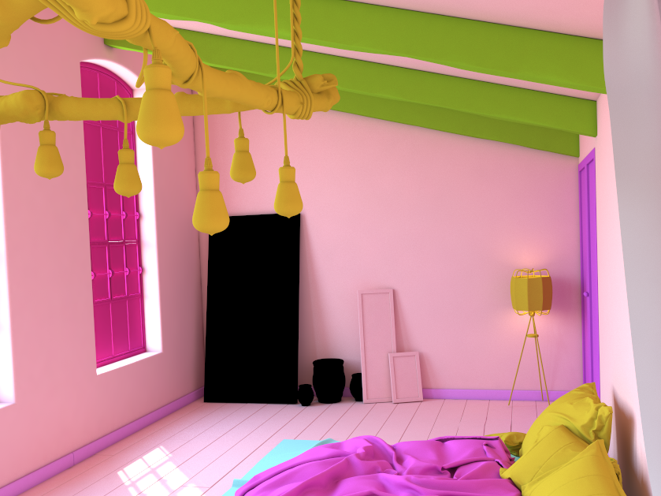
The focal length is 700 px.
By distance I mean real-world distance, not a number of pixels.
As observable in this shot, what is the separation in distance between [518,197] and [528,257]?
0.67 m

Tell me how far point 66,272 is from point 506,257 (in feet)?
14.9

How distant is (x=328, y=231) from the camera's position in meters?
8.26

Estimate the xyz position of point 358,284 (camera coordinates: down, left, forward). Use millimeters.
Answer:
(426, -324, 8185)

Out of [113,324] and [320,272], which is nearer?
[113,324]

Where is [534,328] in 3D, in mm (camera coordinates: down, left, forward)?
(858, -2179, 7400)

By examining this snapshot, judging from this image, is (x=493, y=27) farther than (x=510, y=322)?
No

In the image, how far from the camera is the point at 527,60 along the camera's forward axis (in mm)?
4086

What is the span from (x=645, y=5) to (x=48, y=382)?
17.8 ft

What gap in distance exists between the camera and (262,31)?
455cm

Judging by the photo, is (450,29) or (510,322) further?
(510,322)

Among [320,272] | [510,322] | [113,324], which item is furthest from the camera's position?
[320,272]

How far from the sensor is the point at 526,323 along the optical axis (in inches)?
303

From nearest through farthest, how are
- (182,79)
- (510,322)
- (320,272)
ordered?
(182,79) → (510,322) → (320,272)

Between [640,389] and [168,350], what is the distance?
651 cm

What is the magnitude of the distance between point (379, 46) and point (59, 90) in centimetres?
324

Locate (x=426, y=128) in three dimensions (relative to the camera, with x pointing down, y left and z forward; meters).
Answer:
(-1.35, -1.09, 7.91)

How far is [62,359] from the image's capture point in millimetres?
6049

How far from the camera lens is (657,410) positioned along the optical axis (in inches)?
75.3

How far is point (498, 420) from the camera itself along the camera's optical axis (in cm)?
694

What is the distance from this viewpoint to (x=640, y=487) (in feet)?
12.9

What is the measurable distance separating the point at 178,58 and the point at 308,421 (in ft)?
19.3

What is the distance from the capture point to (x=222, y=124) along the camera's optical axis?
8576 millimetres
